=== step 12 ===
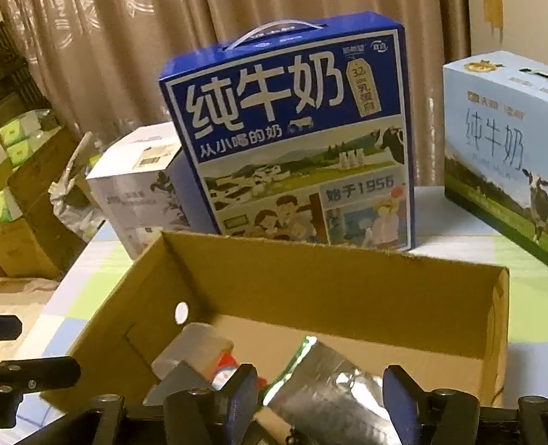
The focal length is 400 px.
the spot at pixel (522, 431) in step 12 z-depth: 6.2 cm.
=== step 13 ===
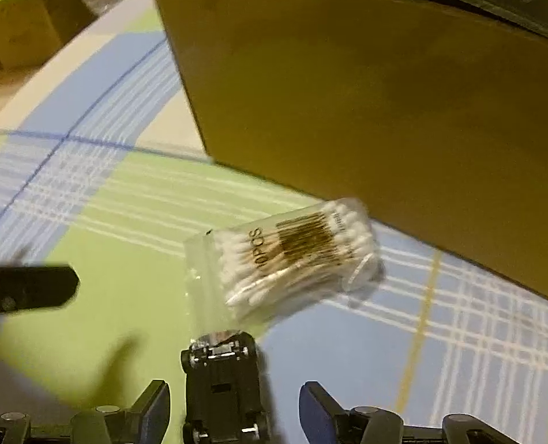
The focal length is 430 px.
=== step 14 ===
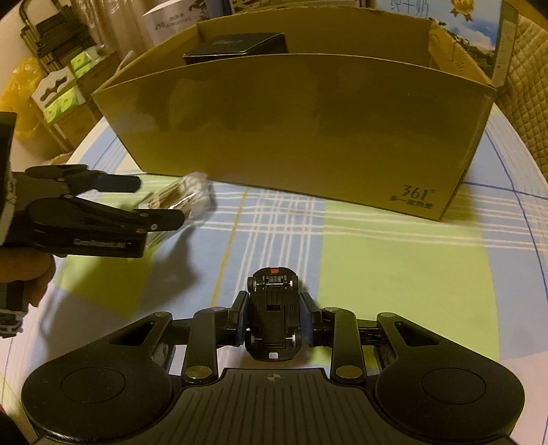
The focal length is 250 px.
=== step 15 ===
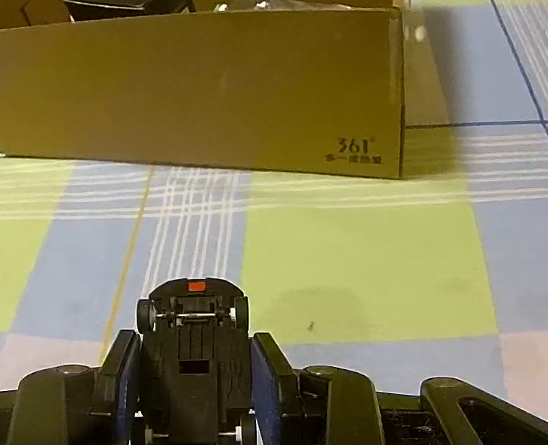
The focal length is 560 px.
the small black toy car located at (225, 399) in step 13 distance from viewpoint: 15.5 cm.
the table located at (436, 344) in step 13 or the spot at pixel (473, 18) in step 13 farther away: The table located at (436, 344) in step 13.
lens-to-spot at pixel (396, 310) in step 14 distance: 15.8 cm.
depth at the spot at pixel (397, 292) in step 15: 31.5 cm.
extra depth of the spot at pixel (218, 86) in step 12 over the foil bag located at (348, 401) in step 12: 5.4 cm.
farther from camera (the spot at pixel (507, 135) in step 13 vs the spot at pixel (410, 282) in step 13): The spot at pixel (410, 282) in step 13.
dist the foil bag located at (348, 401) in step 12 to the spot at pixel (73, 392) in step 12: 23.8 cm.
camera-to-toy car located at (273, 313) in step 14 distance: 13.1 cm.
